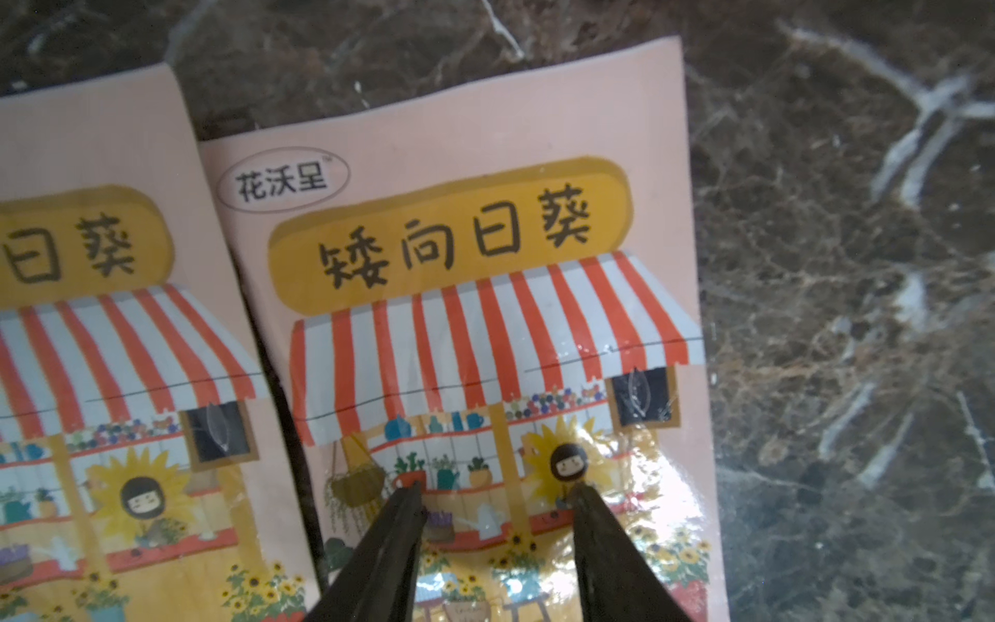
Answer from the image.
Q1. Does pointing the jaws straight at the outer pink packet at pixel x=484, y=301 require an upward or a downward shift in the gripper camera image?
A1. up

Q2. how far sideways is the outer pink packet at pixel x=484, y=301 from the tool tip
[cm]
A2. left: 0.2 centimeters

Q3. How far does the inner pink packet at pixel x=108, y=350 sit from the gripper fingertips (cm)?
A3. 10.4 centimeters

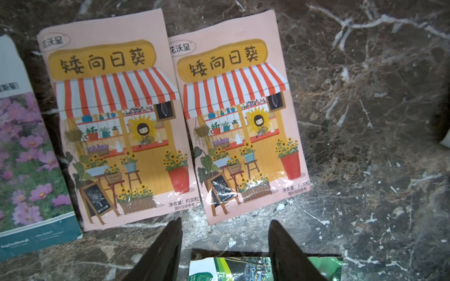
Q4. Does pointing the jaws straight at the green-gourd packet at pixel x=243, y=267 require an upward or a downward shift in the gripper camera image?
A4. down

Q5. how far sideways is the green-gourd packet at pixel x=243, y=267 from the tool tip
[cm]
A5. right: 2.1 centimeters

